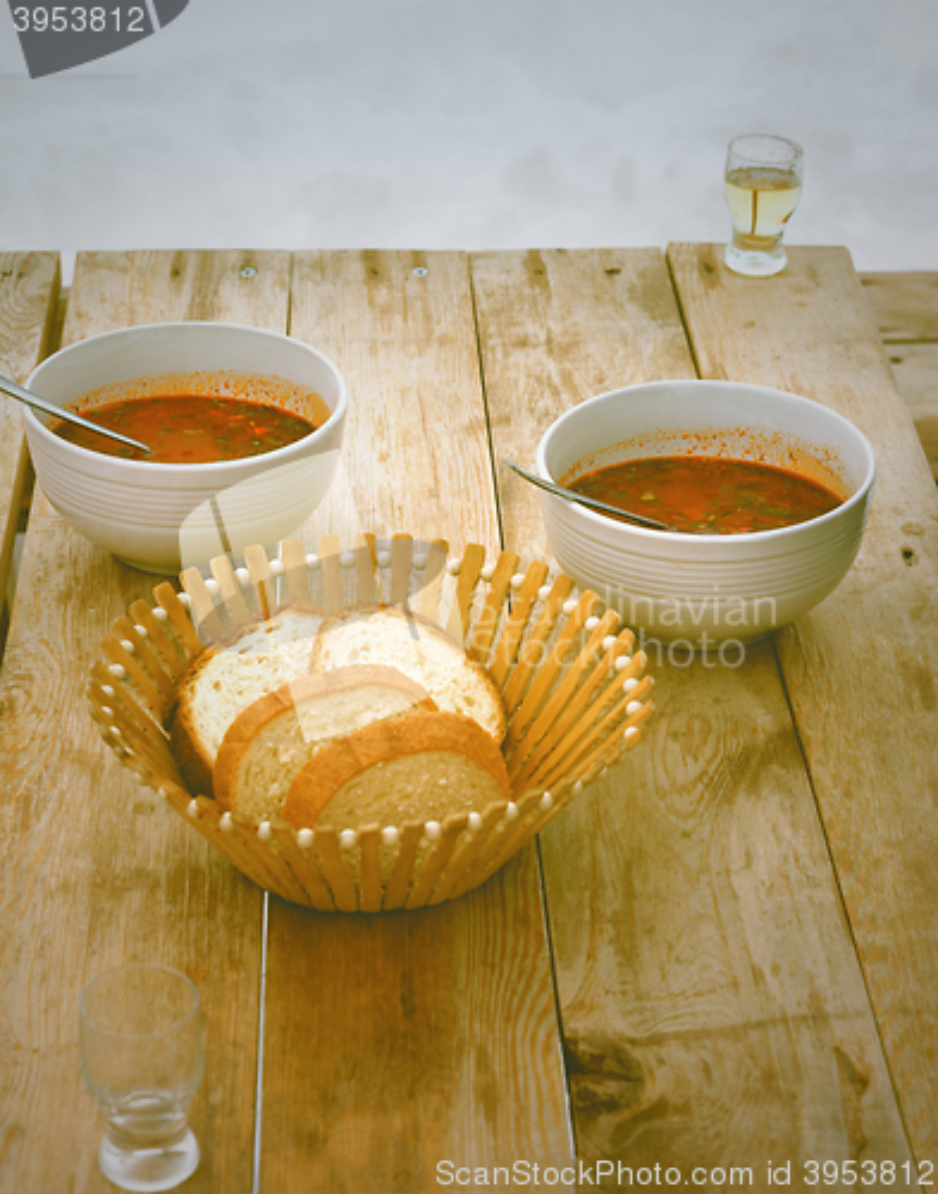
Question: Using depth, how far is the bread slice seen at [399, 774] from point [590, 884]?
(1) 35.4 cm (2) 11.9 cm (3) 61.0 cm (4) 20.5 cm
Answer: 2

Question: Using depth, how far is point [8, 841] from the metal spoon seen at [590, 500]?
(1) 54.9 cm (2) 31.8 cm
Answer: 2

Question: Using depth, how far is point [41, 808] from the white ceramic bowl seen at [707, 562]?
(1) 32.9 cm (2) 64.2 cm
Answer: 1

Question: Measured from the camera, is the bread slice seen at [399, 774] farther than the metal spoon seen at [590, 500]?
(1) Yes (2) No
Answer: 2

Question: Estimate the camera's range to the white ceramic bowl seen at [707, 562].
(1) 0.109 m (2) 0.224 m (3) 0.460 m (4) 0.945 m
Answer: 4

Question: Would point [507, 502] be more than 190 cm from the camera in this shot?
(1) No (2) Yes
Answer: 1

